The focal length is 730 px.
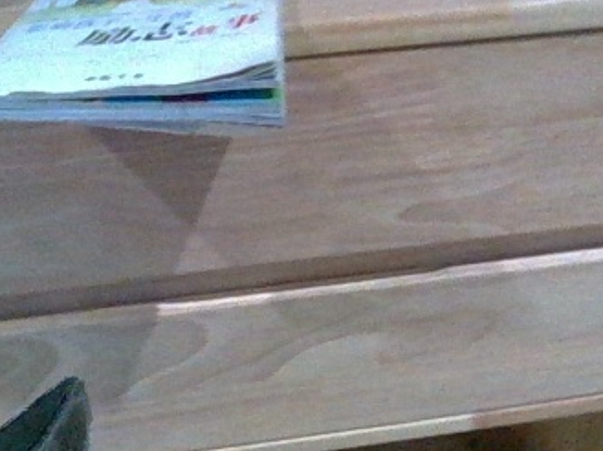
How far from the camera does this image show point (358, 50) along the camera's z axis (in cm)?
39.4

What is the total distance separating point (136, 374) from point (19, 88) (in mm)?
247

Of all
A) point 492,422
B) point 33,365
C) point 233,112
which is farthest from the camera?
point 492,422

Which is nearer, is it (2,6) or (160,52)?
(160,52)

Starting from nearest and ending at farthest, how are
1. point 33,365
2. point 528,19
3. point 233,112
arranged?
point 233,112
point 528,19
point 33,365

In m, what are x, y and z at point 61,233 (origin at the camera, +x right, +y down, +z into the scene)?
(-0.141, 0.005, 0.433)

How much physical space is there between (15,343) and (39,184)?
0.398 feet

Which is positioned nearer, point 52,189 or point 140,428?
point 52,189

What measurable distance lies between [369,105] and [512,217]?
127mm

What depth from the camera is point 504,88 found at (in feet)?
1.360

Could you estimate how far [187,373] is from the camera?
1.656 feet

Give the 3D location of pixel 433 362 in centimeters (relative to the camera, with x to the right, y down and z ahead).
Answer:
(9.6, 10.0, 52.7)

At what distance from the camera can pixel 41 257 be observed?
1.447ft

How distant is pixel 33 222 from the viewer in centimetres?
42.7

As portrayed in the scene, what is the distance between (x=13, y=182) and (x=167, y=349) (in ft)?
0.495

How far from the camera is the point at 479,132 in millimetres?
428

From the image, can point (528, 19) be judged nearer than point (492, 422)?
Yes

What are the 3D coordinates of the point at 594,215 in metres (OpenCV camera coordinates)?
(0.192, -0.006, 0.473)

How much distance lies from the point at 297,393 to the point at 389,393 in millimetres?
69

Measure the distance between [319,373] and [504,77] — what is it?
24.0 centimetres

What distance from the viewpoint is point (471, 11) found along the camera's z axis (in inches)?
15.48

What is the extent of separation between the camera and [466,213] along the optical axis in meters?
0.459

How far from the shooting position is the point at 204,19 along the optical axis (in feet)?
1.174
